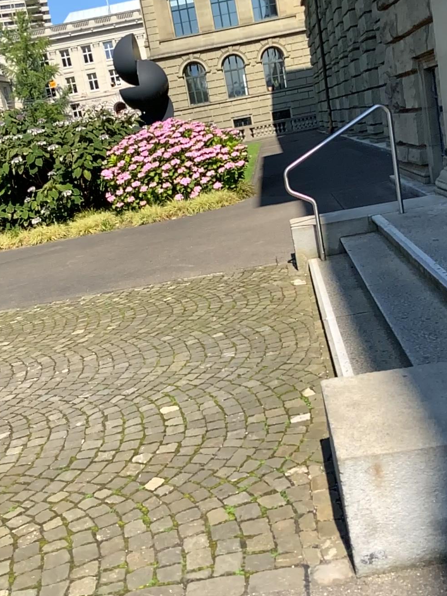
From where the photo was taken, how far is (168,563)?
2575mm

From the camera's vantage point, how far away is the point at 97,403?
14.1 ft

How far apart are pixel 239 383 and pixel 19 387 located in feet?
5.12

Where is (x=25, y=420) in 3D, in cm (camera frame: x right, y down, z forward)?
(-113, 70, 415)

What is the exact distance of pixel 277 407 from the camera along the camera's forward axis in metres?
3.71

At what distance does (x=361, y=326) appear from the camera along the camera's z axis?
4286 mm

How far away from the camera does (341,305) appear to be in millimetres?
4832

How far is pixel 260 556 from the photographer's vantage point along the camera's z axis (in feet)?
8.24

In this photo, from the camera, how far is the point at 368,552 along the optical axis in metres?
2.31

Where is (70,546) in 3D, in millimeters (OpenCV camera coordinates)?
(-585, 948, 2801)

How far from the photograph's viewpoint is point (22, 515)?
3075 mm

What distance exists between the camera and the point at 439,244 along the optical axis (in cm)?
477

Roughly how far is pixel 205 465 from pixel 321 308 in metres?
1.98

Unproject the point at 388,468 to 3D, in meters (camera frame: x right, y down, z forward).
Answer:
(0.51, 0.53, 2.25)
